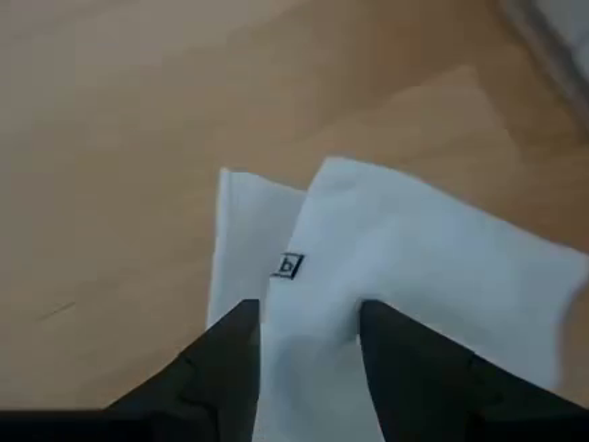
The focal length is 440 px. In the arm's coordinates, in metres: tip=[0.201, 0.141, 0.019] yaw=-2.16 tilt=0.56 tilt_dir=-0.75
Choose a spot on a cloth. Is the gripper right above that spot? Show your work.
Cloth: at (382, 240)
Spot straight below the gripper: (305, 324)
Gap right in the picture ≈ 0.023 m
Gap up in the picture ≈ 0.025 m
Picture right, in the arm's axes = (cos(yaw), sin(yaw)) = (cos(-2.16), sin(-2.16)) = (-0.556, -0.831)
Picture up, in the arm's axes = (-sin(yaw), cos(yaw)) = (0.831, -0.556)
Move = gap right × picture right + gap up × picture up = 0.023 × (-0.556, -0.831) + 0.025 × (0.831, -0.556) = (0.008, -0.033) m
New position = tip + move = (0.201, 0.141) + (0.008, -0.033) = (0.209, 0.108) m
Distance to move = √(0.008² + (-0.033)²) = 0.034 m
Lined up (within 0.02 m)? 0.034 ≥ 0.02, so no
